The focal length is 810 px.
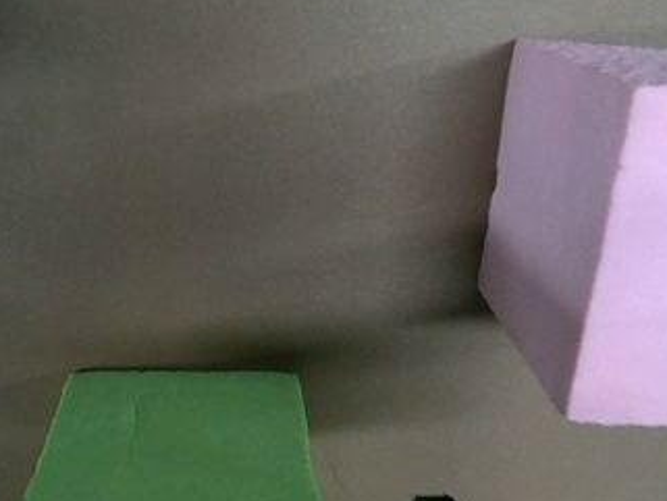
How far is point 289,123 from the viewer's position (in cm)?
18.7

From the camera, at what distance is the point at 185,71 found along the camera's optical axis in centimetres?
17.9

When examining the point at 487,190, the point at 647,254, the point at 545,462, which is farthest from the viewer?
the point at 545,462

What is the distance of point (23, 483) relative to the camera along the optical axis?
213 millimetres

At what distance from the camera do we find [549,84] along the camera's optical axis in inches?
6.53

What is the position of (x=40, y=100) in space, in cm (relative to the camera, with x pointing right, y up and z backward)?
(-6.7, 3.4, -17.7)

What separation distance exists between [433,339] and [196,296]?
61mm

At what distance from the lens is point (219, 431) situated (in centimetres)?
18.3

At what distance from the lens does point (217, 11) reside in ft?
0.57

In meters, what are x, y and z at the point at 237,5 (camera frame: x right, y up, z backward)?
(-0.021, 0.055, -0.175)

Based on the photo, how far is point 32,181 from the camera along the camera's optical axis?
0.18m

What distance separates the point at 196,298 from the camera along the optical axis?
0.20 m

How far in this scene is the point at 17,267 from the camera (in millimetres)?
191

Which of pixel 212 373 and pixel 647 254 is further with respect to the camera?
pixel 212 373

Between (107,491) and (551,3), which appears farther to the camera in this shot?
(551,3)

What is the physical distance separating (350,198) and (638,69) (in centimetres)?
7.1

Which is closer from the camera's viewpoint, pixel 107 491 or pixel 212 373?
pixel 107 491

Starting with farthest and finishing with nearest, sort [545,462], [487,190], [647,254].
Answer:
[545,462], [487,190], [647,254]

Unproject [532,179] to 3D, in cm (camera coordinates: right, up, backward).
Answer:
(4.1, 1.5, -17.3)

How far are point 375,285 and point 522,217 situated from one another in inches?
1.68

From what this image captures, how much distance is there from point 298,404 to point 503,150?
0.252 ft

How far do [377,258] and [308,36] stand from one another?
5.7 centimetres

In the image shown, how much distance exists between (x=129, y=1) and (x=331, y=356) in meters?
0.10
